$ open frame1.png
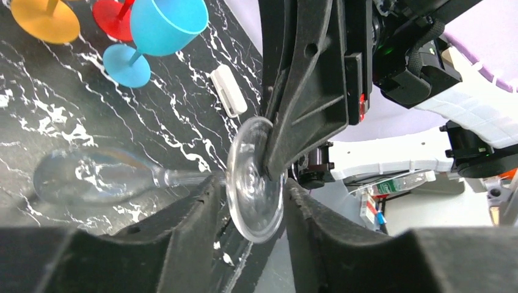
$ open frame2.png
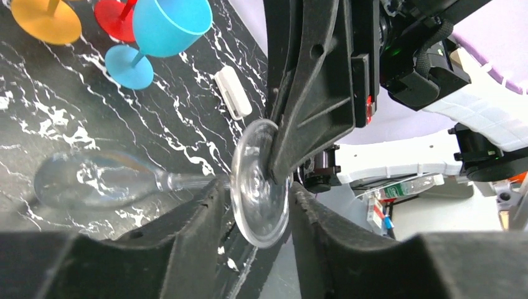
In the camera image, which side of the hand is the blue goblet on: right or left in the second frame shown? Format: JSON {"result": "left"}
